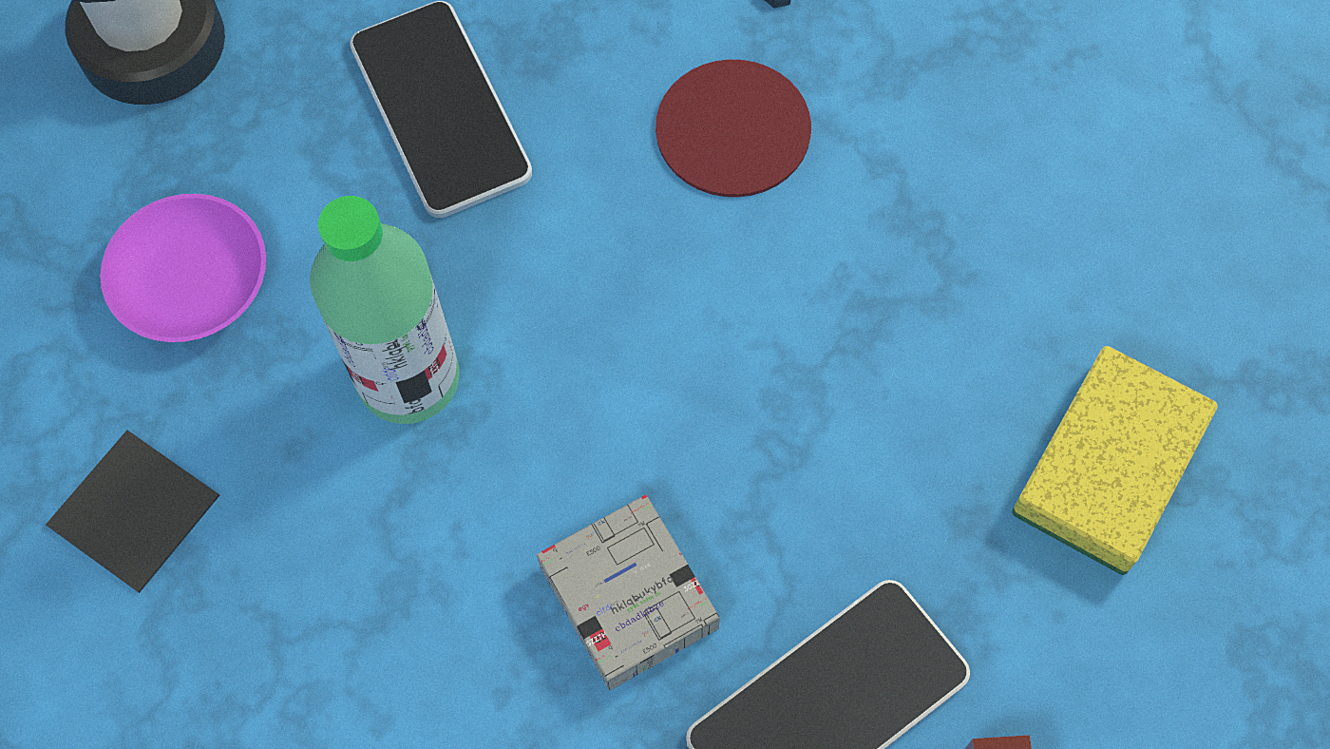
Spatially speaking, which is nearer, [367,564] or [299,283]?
[367,564]

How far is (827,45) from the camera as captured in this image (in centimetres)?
112.2

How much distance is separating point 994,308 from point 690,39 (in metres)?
0.27

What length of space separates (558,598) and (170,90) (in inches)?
16.43

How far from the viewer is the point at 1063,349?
1037mm

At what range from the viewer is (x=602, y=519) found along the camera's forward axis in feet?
3.19

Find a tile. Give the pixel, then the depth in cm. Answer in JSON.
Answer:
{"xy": [132, 510], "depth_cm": 100.2}

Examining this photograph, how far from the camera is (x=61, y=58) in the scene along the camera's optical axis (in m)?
1.13

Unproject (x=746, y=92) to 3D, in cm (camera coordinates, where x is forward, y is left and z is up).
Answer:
(110.5, -5.2, 18.0)

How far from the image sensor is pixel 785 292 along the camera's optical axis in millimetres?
1054

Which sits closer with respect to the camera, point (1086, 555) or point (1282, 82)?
point (1086, 555)

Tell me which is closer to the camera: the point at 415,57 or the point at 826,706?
the point at 826,706

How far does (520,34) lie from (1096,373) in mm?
429

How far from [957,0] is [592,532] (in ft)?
1.44

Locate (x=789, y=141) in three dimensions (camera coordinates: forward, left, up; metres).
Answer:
(1.090, -0.079, 0.147)

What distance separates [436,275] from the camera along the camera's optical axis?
1.06 metres

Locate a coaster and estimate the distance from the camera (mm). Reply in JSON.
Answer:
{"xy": [733, 127], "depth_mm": 1095}

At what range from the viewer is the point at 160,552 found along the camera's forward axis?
99.2 cm

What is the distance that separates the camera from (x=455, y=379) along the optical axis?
102.4 centimetres
